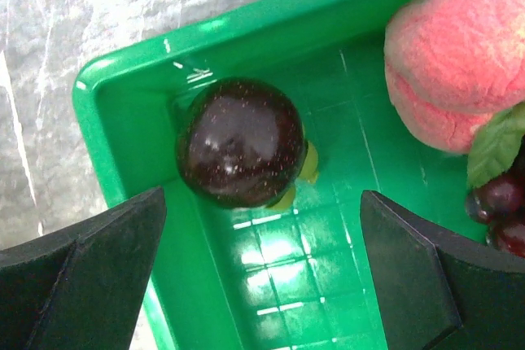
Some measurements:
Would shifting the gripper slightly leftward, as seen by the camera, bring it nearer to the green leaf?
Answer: no
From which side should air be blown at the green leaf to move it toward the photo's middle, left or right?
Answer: right
